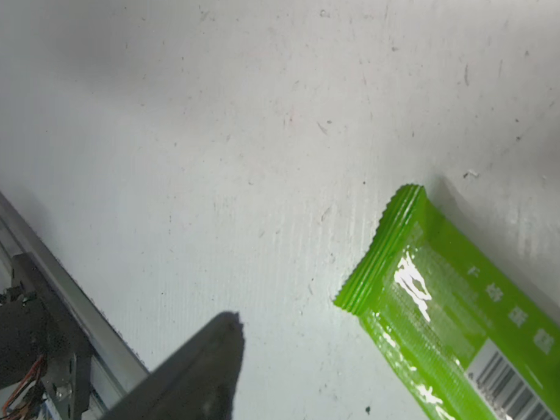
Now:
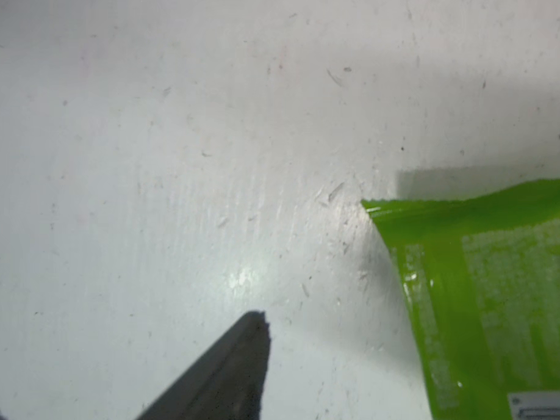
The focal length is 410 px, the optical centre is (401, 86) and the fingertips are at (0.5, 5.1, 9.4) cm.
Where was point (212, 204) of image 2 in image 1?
[255, 220]
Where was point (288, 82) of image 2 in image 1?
[295, 131]
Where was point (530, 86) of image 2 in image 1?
[442, 136]
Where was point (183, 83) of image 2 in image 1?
[237, 131]
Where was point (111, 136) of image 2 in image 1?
[199, 168]
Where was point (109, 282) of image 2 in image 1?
[199, 273]
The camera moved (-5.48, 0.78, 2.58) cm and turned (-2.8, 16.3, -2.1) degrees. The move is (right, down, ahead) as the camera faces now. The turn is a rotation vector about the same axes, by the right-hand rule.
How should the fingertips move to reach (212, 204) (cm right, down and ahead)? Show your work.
In image 1: (255, 220)
Lens distortion: small
Corrected for the turn = (255, 220) rotated by (2.8, -16.3, 2.1) degrees = (102, 209)
Parallax in x = 102 - 212 = -110 px
Pixels from centre = 102 - 401 = -299 px
Depth = (focal length * move right - pixels from centre * move ahead) / parallax = (410 * (-5.48) - (-299) * 2.58) / (-110) = (-2246.8 - (-771.42)) / (-110) = -1475.38 / (-110) = 13.4 cm
Right of the camera: about -6.3 cm
Down from the camera: about 3.7 cm
From the fingertips = (right, down, depth) - fingertips = (-6.3, 3.7, 13.4) - (0.5, 5.1, 9.4) = (-6.8, -1.4, 4.0) cm
Between the fingers? no
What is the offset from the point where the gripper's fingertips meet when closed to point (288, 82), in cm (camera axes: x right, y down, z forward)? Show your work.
In image 1: (295, 131)
Lens distortion: small
Corrected for the turn = (295, 131) rotated by (2.8, -16.3, 2.1) degrees = (156, 108)
Parallax in x = 156 - 288 = -132 px
Pixels from centre = 156 - 401 = -245 px
Depth = (focal length * move right - pixels from centre * move ahead) / parallax = (410 * (-5.48) - (-245) * 2.58) / (-132) = (-2246.8 - (-632.1)) / (-132) = -1614.7 / (-132) = 12.2 cm
Right of the camera = (x - centre x) * depth / focal length = (288 - 401) * 12.2 / 410 = -3.4 cm
Down from the camera = (y - centre y) * depth / focal length = (82 - 86) * 12.2 / 410 = -0.1 cm
From the fingertips = (right, down, depth) - fingertips = (-3.4, -0.1, 12.2) - (0.5, 5.1, 9.4) = (-3.9, -5.2, 2.8) cm
Between the fingers? no
